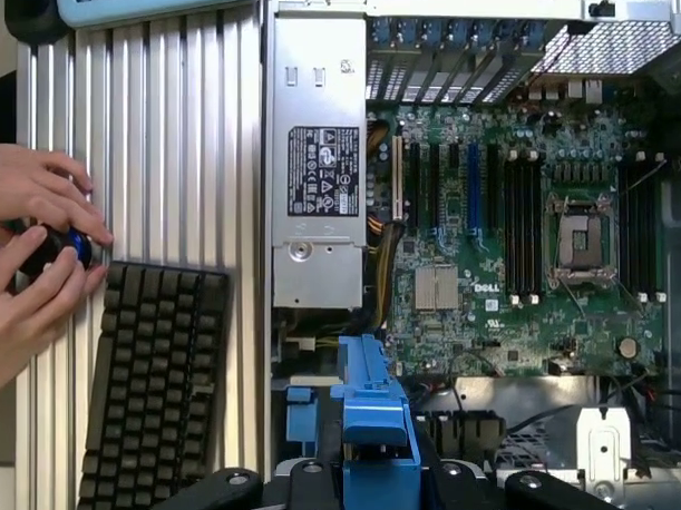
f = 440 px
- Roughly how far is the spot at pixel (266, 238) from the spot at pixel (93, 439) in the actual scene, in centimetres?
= 30.9
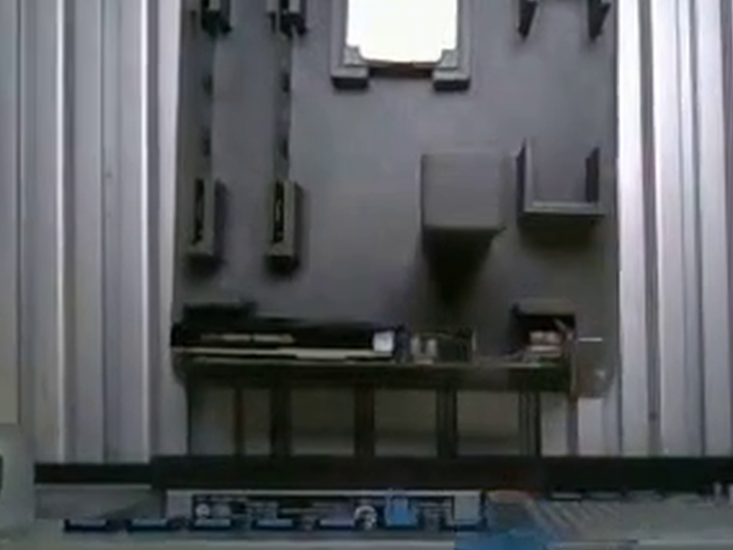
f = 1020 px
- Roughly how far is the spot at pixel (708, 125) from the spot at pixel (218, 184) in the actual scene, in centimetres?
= 23.1
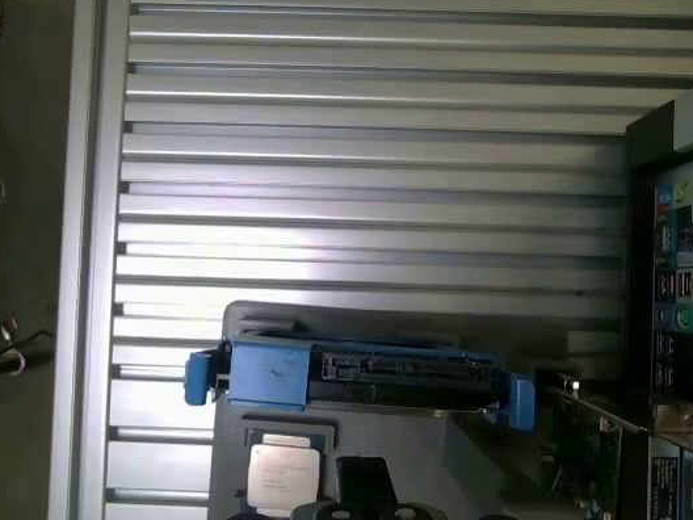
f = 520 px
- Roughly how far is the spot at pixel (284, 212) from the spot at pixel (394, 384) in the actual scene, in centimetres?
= 18.2
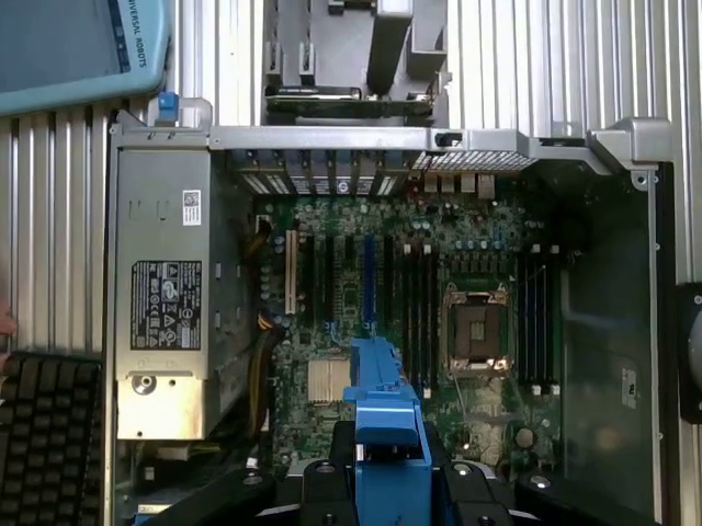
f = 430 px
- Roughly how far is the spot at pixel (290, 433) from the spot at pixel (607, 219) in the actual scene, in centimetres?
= 37.3
